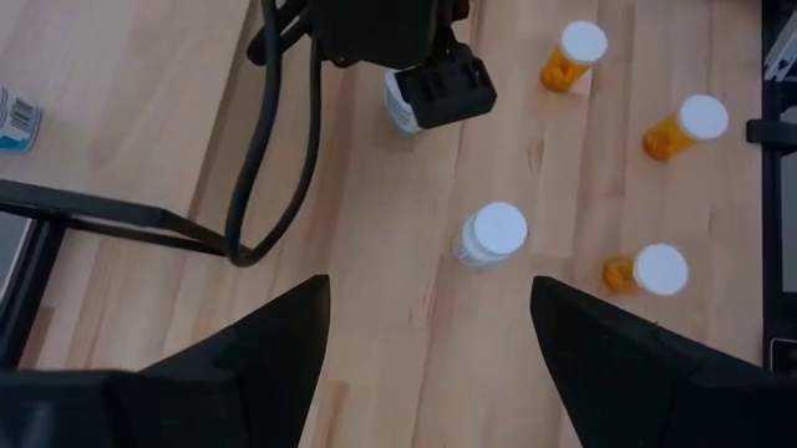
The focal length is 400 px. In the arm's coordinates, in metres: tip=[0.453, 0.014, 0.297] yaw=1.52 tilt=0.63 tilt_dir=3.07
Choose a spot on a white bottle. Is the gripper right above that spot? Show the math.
White bottle: at (491, 238)
Spot straight below the gripper: (409, 333)
Gap right in the image ≈ 0.064 m
Gap up in the image ≈ 0.070 m
Image right, in the arm's axes = (cos(yaw), sin(yaw)) = (cos(1.52), sin(1.52)) = (0.051, 0.999)
Image up, in the arm's axes = (-sin(yaw), cos(yaw)) = (-0.999, 0.051)
Move = gap right × image right + gap up × image up = 0.064 × (0.051, 0.999) + 0.070 × (-0.999, 0.051) = (-0.067, 0.068) m
Target = tip + move = (0.453, 0.014) + (-0.067, 0.068) = (0.386, 0.082) m
Distance to move = √((-0.067)² + 0.068²) = 0.095 m
Lined up (within 0.02 m)? 0.095 ≥ 0.02, so no
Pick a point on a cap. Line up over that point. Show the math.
Cap: at (660, 261)
Spot straight below the gripper: (409, 333)
Gap right in the image ≈ 0.220 m
Gap up in the image ≈ 0.057 m
Image right, in the arm's axes = (cos(yaw), sin(yaw)) = (cos(1.52), sin(1.52)) = (0.051, 0.999)
Image up, in the arm's axes = (-sin(yaw), cos(yaw)) = (-0.999, 0.051)
Move = gap right × image right + gap up × image up = 0.220 × (0.051, 0.999) + 0.057 × (-0.999, 0.051) = (-0.046, 0.223) m
Target = tip + move = (0.453, 0.014) + (-0.046, 0.223) = (0.407, 0.237) m
Distance to move = √((-0.046)² + 0.223²) = 0.228 m
Lined up before moving (within 0.02 m)? 0.228 ≥ 0.02, so no
